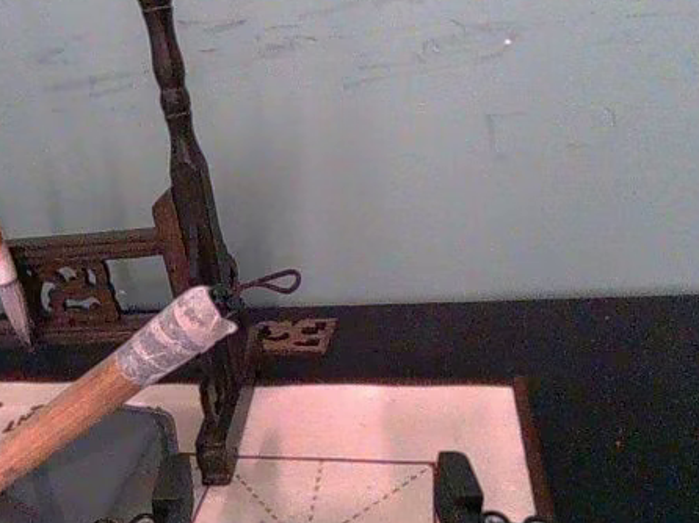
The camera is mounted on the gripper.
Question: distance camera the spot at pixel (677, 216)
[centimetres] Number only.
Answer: 36.7

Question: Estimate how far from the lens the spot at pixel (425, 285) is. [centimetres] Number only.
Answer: 40.3

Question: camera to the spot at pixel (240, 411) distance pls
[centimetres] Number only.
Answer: 30.0

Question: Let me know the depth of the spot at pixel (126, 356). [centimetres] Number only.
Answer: 15.8

